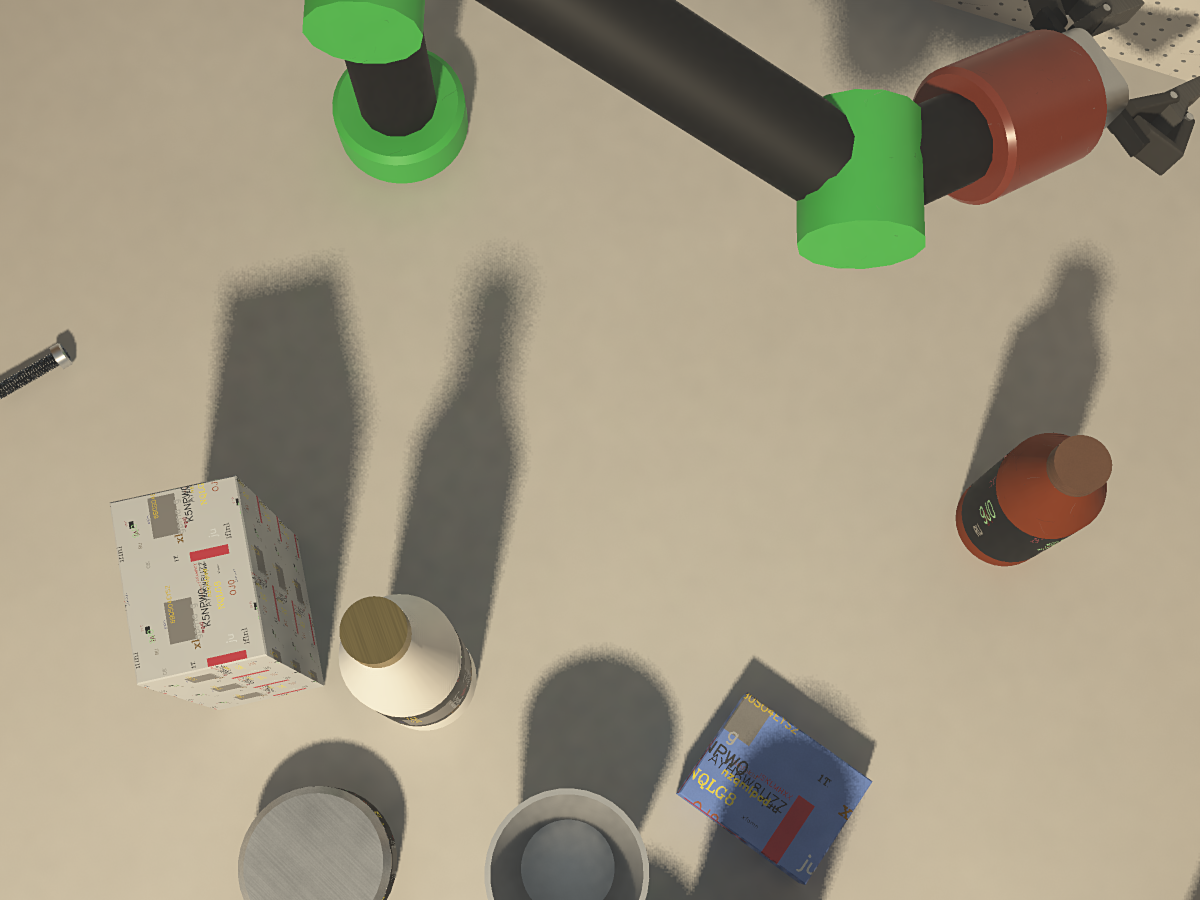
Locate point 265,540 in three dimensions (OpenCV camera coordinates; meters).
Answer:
(-0.176, 0.048, 0.770)

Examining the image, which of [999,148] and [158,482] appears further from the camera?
[158,482]

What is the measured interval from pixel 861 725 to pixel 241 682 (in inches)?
14.12

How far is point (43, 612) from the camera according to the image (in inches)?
34.35

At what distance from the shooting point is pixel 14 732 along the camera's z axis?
33.66 inches

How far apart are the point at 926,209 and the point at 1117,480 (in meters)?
0.210

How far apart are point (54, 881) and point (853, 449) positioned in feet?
1.755

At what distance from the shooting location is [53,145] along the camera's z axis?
37.29 inches

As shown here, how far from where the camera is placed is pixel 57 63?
0.962 metres

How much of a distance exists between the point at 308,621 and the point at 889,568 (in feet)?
1.147

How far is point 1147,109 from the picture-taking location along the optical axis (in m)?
0.801

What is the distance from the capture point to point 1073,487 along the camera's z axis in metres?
0.748

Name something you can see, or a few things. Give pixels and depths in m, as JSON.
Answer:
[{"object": "bottle", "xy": [1034, 498], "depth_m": 0.777}, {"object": "bolt", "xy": [36, 370], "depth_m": 0.898}]

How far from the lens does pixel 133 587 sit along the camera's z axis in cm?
71.1

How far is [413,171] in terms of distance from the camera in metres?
0.925

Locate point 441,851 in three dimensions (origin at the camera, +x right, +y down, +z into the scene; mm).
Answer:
(-91, 232, 842)

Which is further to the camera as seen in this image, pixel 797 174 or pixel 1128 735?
pixel 1128 735

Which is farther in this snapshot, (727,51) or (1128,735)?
(1128,735)
